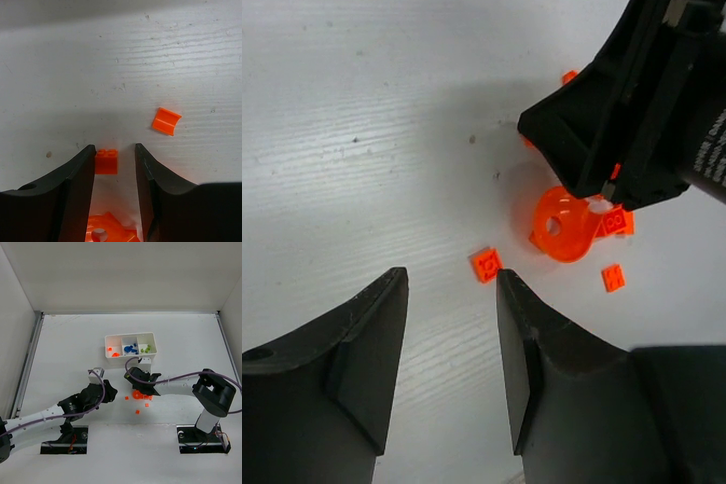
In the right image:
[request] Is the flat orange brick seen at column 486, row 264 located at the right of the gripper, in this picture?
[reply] Yes
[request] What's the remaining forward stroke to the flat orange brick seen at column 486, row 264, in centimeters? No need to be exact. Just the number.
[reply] 6
